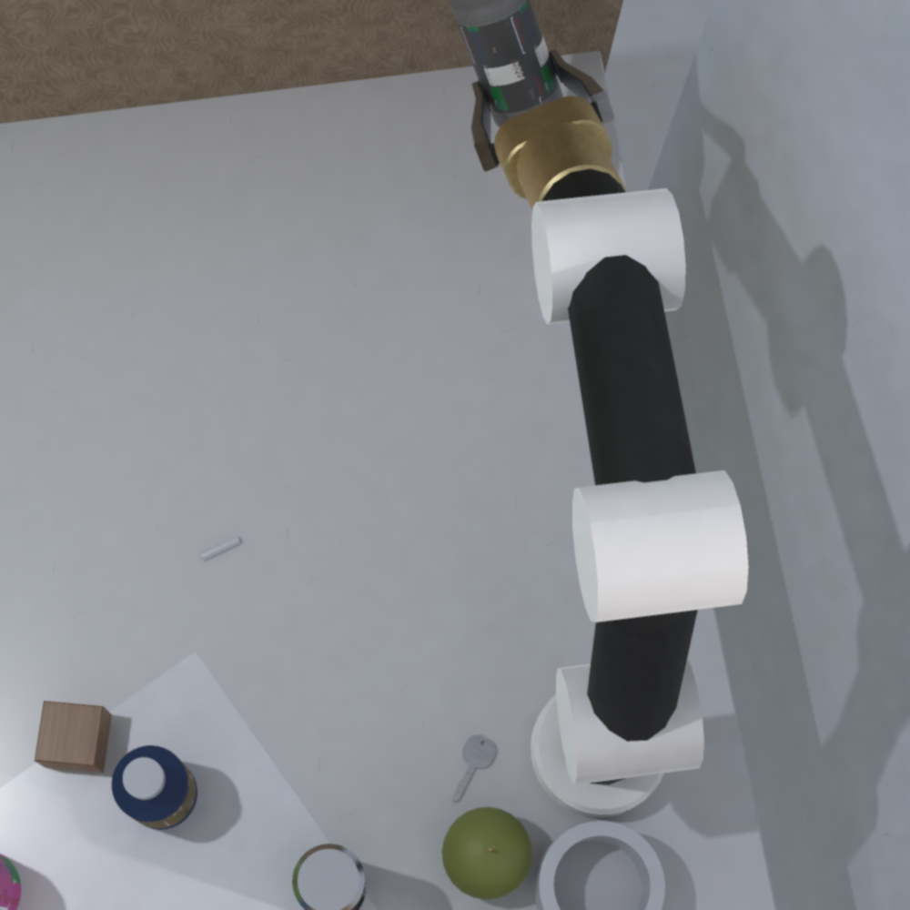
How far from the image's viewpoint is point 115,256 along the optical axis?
154.3 centimetres

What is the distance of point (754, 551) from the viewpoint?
174.2cm

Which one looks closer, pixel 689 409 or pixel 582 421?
pixel 582 421

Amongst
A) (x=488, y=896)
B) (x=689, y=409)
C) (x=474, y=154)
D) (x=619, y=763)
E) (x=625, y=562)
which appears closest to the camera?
(x=625, y=562)

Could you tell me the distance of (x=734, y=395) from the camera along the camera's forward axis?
1.733 meters

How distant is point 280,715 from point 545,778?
8.83 inches

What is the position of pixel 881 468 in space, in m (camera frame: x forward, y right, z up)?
(1.323, 0.325, -0.010)

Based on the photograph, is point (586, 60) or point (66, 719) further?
point (586, 60)

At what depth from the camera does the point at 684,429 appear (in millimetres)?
1095

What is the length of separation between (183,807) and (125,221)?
53.0 centimetres

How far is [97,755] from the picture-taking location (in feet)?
4.516

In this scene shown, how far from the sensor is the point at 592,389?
111.3 centimetres

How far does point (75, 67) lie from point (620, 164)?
493mm

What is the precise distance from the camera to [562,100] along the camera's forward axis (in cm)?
133.0

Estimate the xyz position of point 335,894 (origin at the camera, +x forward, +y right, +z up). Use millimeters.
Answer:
(1263, -87, -320)

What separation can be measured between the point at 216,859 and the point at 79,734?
150mm

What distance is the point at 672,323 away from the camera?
6.444 ft
